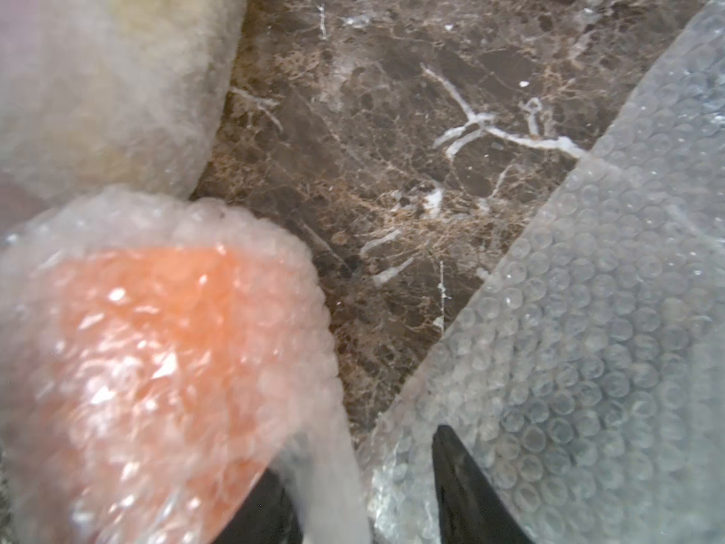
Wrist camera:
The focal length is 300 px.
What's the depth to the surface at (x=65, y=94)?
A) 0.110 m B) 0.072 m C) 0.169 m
A) 0.110 m
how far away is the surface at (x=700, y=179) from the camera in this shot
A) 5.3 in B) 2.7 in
A) 5.3 in
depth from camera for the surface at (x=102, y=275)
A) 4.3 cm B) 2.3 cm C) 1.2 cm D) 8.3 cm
D) 8.3 cm
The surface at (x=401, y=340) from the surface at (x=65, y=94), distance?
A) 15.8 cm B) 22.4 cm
A) 15.8 cm
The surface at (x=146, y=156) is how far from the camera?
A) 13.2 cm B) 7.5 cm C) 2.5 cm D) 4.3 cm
A) 13.2 cm
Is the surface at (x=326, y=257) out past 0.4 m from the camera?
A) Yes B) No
B) No
